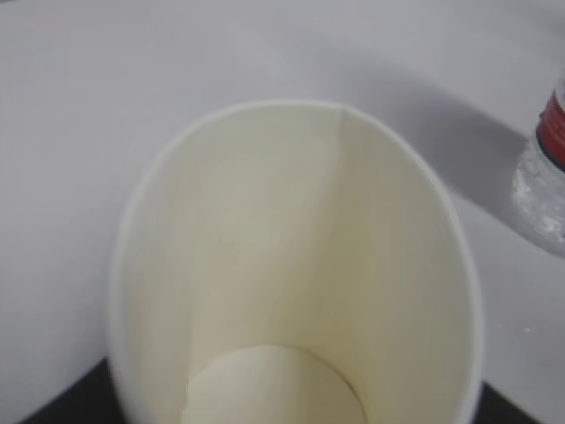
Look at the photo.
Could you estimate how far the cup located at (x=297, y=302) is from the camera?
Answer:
5.7 inches
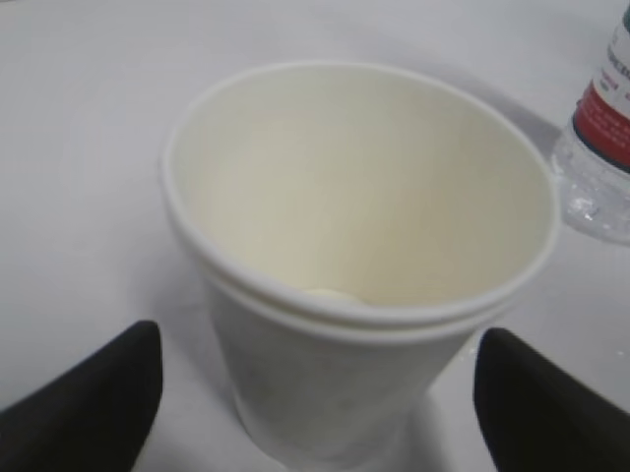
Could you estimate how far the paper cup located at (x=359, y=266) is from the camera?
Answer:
5.8 inches
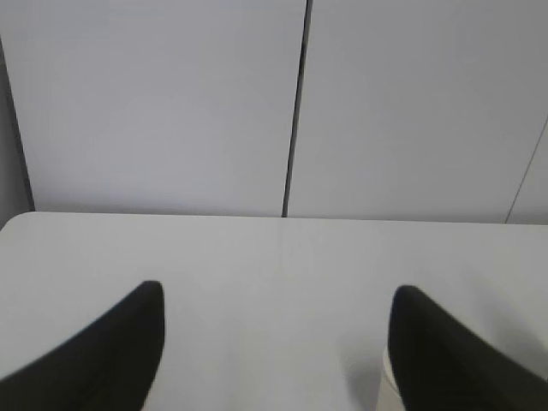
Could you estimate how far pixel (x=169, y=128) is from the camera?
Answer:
24.1 inches
